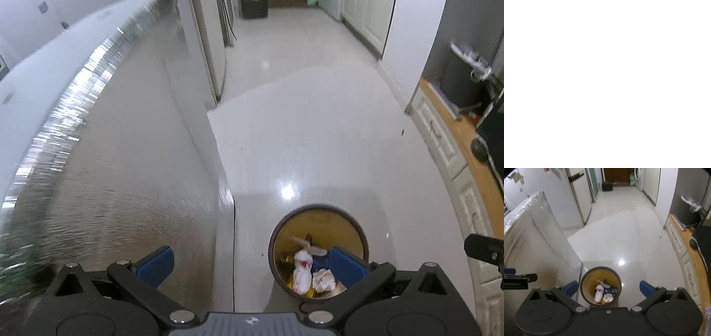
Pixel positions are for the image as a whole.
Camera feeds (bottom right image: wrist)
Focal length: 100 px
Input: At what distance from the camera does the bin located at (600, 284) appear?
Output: 66.6 centimeters
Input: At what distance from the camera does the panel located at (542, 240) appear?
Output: 36.4 centimeters
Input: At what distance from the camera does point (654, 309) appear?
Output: 5.2 centimeters
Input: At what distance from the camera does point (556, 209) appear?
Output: 94.2 centimeters
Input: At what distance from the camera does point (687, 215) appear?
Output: 65.1 centimeters
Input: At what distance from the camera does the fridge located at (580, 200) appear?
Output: 98.5 centimeters
